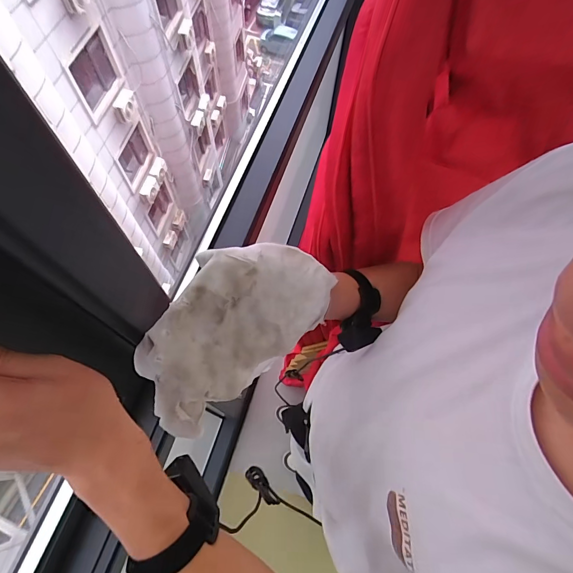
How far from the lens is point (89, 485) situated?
0.264 m

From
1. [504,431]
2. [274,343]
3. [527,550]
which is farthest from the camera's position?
[274,343]

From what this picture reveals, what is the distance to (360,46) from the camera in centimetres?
39.3

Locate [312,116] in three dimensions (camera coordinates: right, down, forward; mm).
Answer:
(116, -765, 1561)

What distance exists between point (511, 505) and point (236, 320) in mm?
262

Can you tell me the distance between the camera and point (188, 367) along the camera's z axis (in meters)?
0.320

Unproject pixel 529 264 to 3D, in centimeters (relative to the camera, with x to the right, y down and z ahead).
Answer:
(18.4, -1.6, 26.2)

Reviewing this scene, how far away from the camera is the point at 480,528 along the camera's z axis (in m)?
0.219

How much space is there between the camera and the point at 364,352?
47.3 centimetres

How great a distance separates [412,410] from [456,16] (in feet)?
2.395

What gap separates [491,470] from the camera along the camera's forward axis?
0.224 meters

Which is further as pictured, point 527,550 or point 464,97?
point 464,97

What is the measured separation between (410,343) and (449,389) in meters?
0.073

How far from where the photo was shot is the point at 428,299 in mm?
343

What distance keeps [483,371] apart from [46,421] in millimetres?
313

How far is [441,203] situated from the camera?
31.92 inches

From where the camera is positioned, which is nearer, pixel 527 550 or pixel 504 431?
pixel 527 550

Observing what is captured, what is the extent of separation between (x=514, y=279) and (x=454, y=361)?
3.13 inches

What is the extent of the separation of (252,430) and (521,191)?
54.71 inches

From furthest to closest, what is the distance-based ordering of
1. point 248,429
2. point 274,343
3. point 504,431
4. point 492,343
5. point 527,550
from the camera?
point 248,429 > point 274,343 > point 492,343 > point 504,431 > point 527,550

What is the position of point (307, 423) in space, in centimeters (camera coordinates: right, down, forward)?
(3.5, 23.2, 58.7)

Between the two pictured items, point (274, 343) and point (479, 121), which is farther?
point (479, 121)

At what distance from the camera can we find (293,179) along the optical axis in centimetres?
190.4
